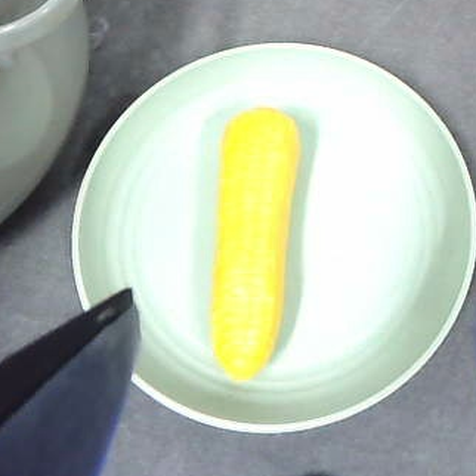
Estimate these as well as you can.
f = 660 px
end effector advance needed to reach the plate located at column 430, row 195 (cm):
20.5
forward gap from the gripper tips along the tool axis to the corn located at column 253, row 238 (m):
0.166
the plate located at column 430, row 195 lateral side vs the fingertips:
right
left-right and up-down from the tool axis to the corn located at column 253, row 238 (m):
0.025 left, 0.068 down
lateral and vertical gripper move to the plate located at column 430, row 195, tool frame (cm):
6.5 right, 6.3 down
